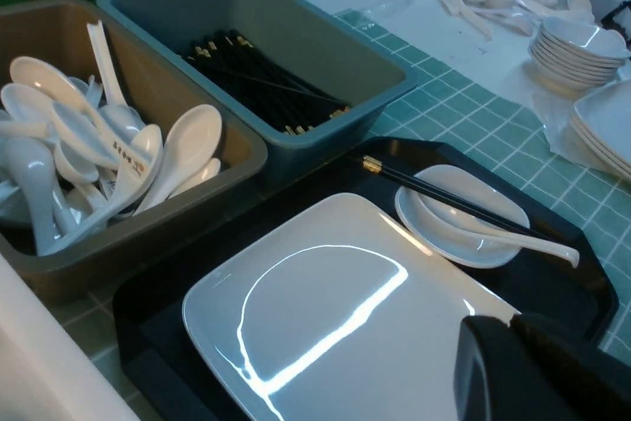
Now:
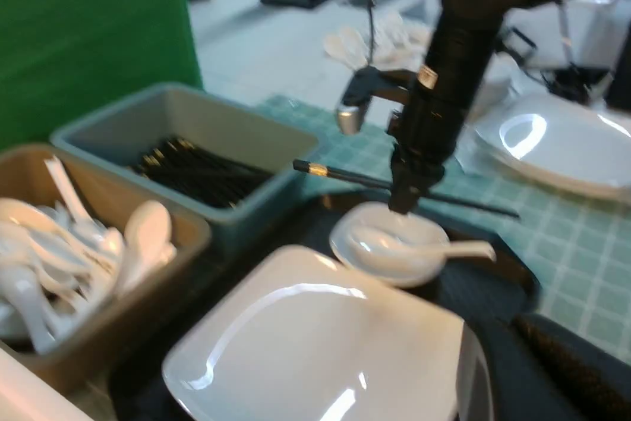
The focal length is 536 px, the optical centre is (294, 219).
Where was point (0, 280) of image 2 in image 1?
[8, 153]
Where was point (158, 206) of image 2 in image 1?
[214, 112]
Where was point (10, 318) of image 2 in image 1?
[13, 200]
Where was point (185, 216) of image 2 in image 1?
[241, 131]
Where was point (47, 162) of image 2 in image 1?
[89, 25]
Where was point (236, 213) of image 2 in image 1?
[295, 140]
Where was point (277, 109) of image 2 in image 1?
[353, 27]
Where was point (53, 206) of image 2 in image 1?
[86, 80]
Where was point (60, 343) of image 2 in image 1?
[66, 247]
